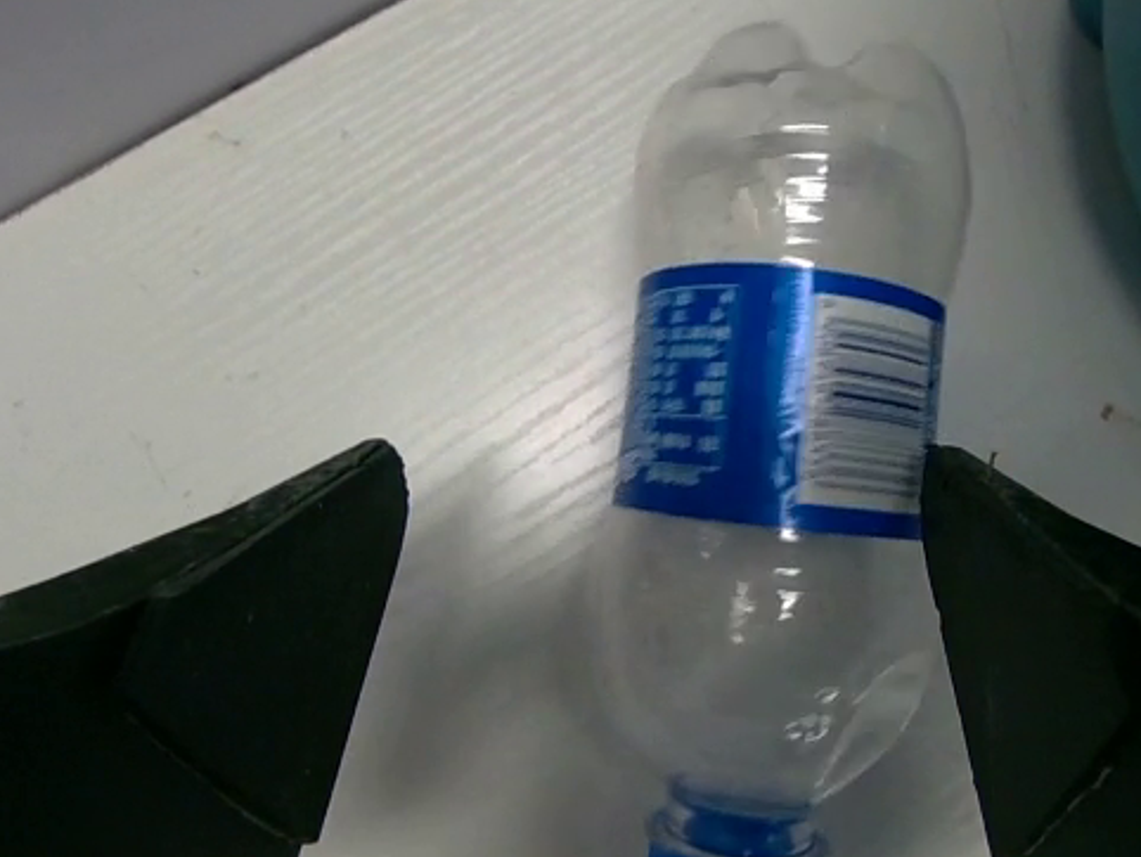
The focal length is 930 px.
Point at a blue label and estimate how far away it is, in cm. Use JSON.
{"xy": [782, 401], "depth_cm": 13.8}
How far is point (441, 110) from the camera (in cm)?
20.6
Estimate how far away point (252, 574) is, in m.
0.099
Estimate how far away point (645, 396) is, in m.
0.148
